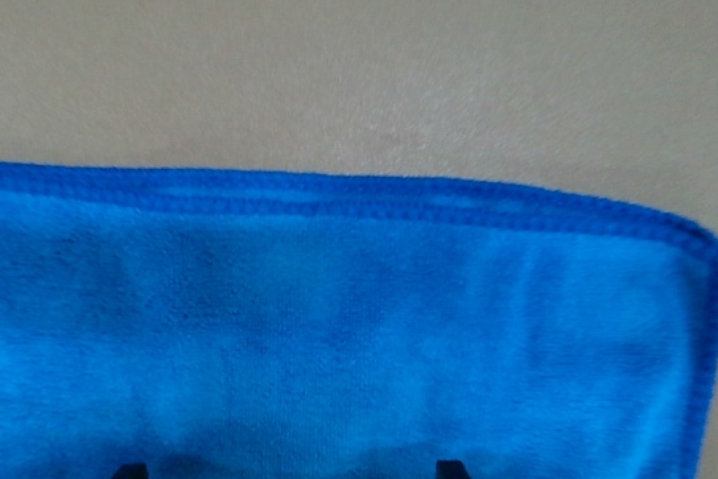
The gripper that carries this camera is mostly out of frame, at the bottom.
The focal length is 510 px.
**To aim at the towel near [287, 339], must I shift up or down in what my camera sees?**
up

